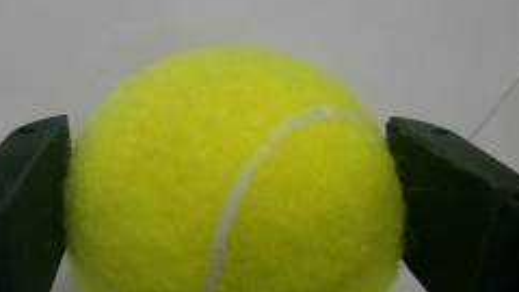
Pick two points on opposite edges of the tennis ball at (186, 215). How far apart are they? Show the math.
Real size ≈ 6.6 cm
Edges: (65, 215), (401, 215)
Size in pixels = 401 - 65 = 336 px
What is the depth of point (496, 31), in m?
0.170
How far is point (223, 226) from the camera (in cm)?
7.7
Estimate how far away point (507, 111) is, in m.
0.162
